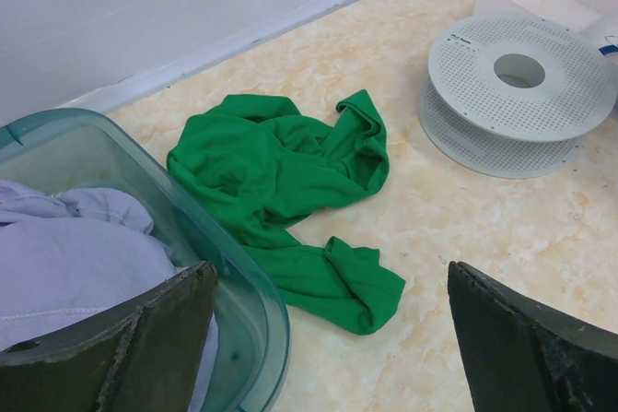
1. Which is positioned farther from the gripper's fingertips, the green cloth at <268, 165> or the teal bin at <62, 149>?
teal bin
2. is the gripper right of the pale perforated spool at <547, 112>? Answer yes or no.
no
